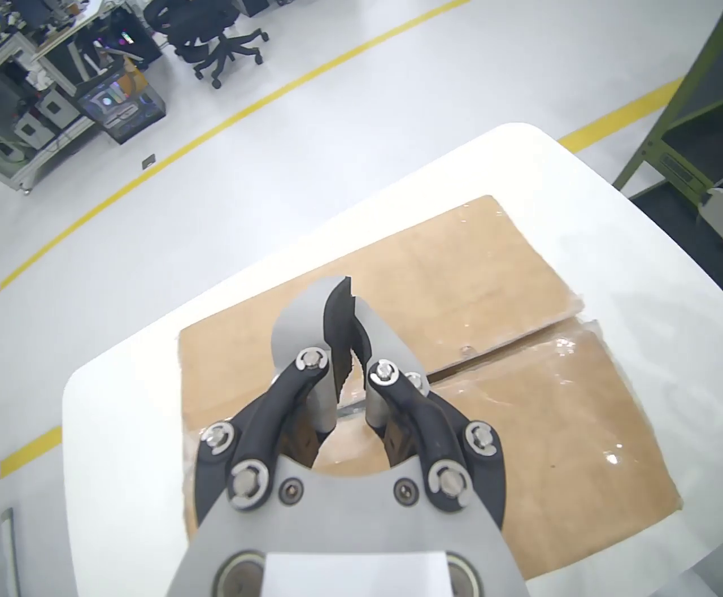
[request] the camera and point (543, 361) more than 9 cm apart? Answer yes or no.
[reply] yes
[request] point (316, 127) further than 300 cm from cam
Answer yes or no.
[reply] no
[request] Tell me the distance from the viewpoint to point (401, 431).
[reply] 8.1 cm
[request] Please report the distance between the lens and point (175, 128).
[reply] 188.4 cm
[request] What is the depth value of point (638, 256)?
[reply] 32.8 cm
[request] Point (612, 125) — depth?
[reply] 106.4 cm
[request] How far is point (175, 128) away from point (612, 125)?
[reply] 260.8 cm
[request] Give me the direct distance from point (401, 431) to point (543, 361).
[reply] 13.8 cm
